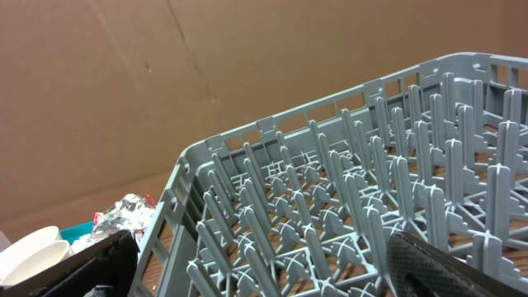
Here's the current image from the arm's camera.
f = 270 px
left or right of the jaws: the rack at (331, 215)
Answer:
right
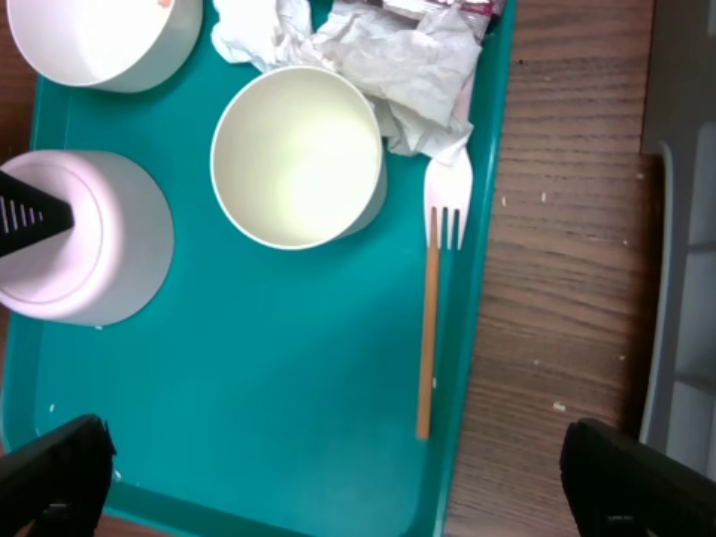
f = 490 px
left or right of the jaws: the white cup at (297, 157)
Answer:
left
